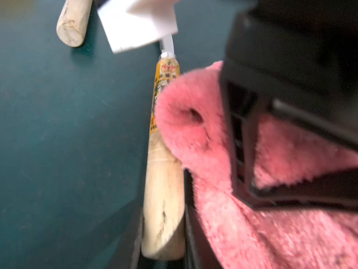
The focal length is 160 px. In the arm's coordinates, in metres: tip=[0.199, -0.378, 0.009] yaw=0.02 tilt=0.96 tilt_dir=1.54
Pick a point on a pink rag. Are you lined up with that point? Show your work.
Pink rag: at (281, 235)
Going straight down, the gripper lands at: (163, 219)
Error right in the picture ≈ 0.055 m
Error up in the picture ≈ -0.007 m
Picture right, in the arm's axes = (cos(yaw), sin(yaw)) = (cos(0.02), sin(0.02)) = (1.000, 0.020)
Picture up, in the arm's axes = (-sin(yaw), cos(yaw)) = (-0.020, 1.000)
Move = error right × picture right + error up × picture up = 0.055 × (1.000, 0.020) + (-0.007) × (-0.020, 1.000) = (0.055, -0.006) m
Goal = tip + move = (0.199, -0.378) + (0.055, -0.006) = (0.254, -0.384) m
Length of the move = √(0.055² + (-0.006)²) = 0.055 m
Lined up (within 0.02 m)? 0.055 ≥ 0.02, so no
